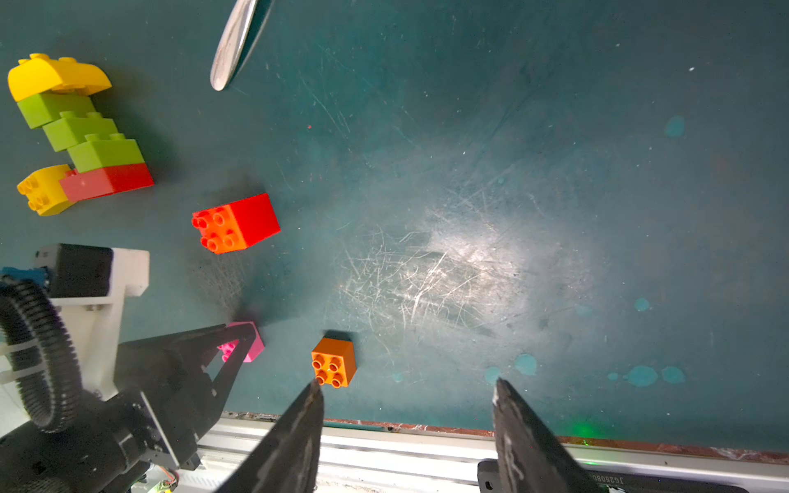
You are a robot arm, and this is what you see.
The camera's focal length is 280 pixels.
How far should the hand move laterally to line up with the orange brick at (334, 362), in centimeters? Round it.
Measured left/right from the fingertips, the orange brick at (334, 362) sits 6 cm left.
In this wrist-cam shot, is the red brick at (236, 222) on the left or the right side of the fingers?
Relative to the end effector, the red brick at (236, 222) falls on the left.
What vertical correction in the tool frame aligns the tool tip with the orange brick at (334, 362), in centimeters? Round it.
The up/down move of the end effector in its own frame that lines it up with the orange brick at (334, 362) is 11 cm down.
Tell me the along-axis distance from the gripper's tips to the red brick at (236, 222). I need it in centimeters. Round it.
Measured along the approach axis, the fingertips are short of the red brick at (236, 222) by 13 cm.
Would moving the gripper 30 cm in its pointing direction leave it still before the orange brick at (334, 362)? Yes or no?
no
